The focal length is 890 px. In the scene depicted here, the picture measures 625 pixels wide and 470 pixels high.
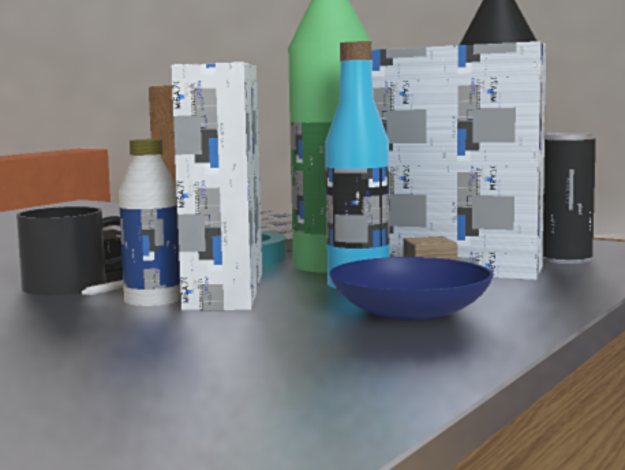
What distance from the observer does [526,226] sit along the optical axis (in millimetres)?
872

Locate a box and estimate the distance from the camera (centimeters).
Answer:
[467,149], 87.8 centimeters

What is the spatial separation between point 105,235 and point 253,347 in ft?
1.189

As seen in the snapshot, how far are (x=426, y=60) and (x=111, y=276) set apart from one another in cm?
39.0

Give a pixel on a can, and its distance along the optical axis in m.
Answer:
(568, 197), 0.938 m

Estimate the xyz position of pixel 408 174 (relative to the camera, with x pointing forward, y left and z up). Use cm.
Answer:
(90.0, -9.6, 6.1)

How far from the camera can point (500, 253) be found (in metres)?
0.884

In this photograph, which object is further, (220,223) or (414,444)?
(220,223)

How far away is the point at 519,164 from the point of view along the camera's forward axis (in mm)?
865

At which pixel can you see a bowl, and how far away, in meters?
[411, 278], 0.818 meters

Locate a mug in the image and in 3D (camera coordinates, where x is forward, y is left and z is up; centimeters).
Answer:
(63, 249), at (83.7, 23.9, -1.4)

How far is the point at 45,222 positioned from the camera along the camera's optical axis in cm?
83.0

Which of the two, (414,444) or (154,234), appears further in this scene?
(154,234)

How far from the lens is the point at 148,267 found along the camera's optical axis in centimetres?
79.1

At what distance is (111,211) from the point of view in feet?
4.712

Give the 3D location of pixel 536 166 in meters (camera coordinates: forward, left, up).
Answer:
(0.860, -0.211, 0.065)

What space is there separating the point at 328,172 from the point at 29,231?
11.50 inches

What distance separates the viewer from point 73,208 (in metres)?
0.909

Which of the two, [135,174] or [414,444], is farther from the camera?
[135,174]

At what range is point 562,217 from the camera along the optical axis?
94.3cm

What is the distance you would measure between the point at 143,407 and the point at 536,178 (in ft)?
1.565
